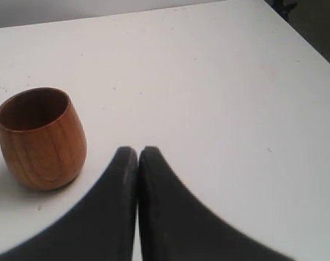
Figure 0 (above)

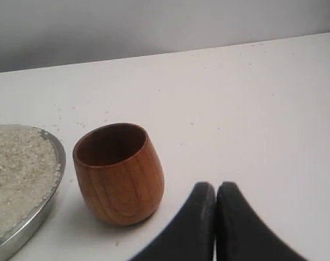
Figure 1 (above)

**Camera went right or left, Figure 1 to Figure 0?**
right

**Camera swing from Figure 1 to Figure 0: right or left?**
right

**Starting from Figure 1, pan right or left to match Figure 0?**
right

